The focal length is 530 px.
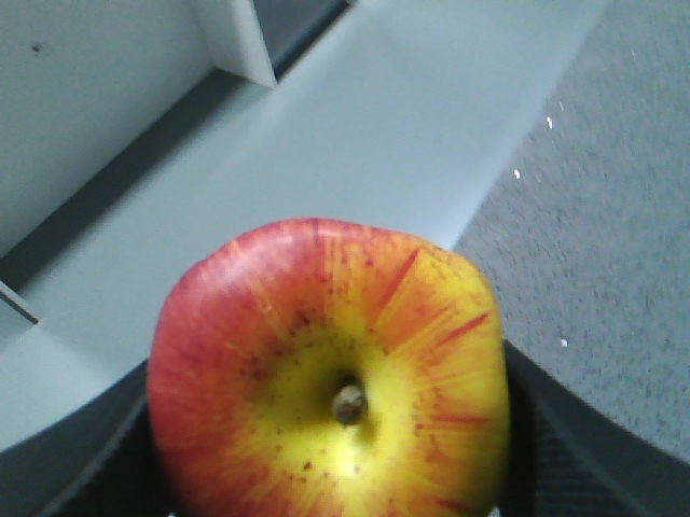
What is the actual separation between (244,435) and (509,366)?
0.048 metres

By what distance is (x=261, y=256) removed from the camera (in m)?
0.090

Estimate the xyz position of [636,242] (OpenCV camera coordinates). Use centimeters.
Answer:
(27.8, 0.0, 51.1)

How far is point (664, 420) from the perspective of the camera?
41.5 cm

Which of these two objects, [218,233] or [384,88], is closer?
[218,233]

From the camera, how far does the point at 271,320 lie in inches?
3.45

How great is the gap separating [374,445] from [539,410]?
0.027 metres

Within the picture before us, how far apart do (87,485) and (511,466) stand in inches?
2.56

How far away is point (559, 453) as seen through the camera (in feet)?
0.244

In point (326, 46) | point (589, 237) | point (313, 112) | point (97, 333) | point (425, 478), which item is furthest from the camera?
point (326, 46)

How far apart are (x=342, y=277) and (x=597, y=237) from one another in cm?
49.7

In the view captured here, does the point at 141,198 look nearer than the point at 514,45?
Yes

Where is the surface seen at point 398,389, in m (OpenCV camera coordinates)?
(0.009, 0.024, 0.089)

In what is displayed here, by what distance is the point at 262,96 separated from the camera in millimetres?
2041

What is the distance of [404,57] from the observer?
6.800 feet

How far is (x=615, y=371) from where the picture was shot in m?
0.443

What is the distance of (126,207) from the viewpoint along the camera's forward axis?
1791 millimetres

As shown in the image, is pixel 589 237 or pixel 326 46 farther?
pixel 326 46

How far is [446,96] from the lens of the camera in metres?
1.915

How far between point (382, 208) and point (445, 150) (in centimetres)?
31.6

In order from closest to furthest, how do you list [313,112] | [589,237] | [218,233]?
[589,237]
[218,233]
[313,112]

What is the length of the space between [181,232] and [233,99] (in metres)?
0.636

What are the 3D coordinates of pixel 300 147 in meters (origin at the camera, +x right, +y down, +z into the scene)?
(-0.154, -0.334, 1.857)
